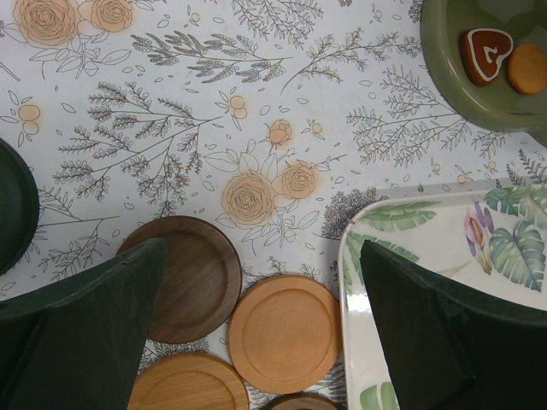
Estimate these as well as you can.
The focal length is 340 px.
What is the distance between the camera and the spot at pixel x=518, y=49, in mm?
285 mm
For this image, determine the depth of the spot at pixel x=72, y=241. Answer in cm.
22.5 cm
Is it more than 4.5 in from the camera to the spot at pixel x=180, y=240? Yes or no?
yes
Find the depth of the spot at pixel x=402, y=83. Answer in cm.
27.4 cm
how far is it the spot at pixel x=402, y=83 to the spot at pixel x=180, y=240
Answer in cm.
21.7 cm
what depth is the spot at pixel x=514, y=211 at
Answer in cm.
29.0 cm
